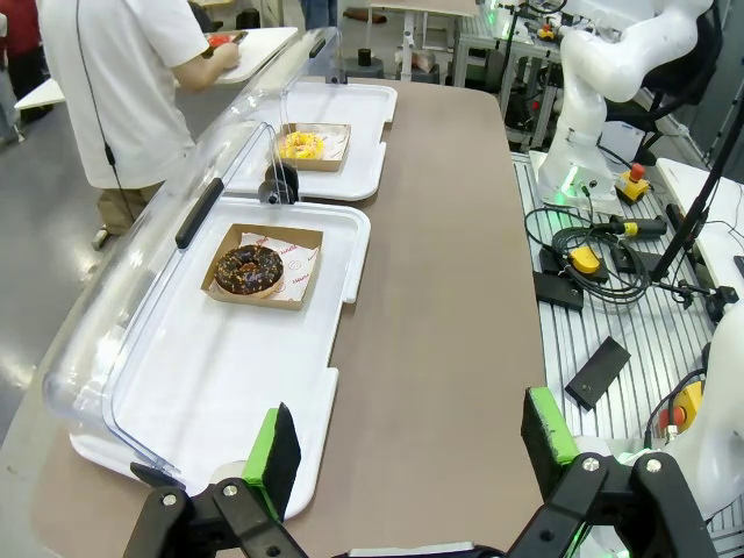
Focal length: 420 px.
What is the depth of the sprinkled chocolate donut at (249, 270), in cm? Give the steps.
Real size ≈ 9.0 cm
Opposite edges: (217, 265), (282, 274)
Size in pixels = √((282 − 217)² + (274 − 265)²) = 66 px
Depth = focal length × real size ÷ size in pixels = 420 × 9.0 ÷ 66 = 57.3 cm
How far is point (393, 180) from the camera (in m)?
0.74
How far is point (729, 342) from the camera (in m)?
0.29
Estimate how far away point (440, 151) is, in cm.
80.8
